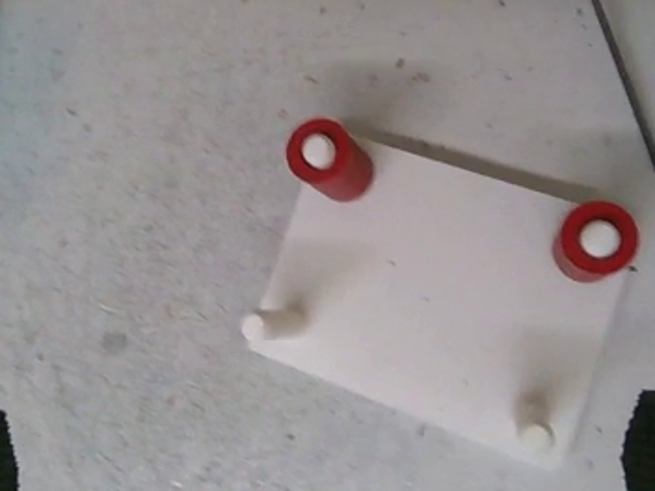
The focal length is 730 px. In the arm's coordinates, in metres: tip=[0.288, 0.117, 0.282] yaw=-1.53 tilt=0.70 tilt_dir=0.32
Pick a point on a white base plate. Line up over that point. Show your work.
White base plate: pixel (443, 313)
Going straight down, the gripper lands at: (439, 362)
Offset right in the picture ≈ 0.003 m
Offset up in the picture ≈ 0.023 m
Picture right, in the arm's axes = (cos(yaw), sin(yaw)) = (cos(-1.53), sin(-1.53)) = (0.041, -0.999)
Picture up, in the arm's axes = (-sin(yaw), cos(yaw)) = (0.999, 0.041)
Move = offset right × picture right + offset up × picture up = 0.003 × (0.041, -0.999) + 0.023 × (0.999, 0.041) = (0.023, -0.002) m
Goal = tip + move = (0.288, 0.117) + (0.023, -0.002) = (0.311, 0.115) m
Distance to move = √(0.023² + (-0.002)²) = 0.023 m
Lined up before moving (within 0.02 m)? 0.023 ≥ 0.02, so no
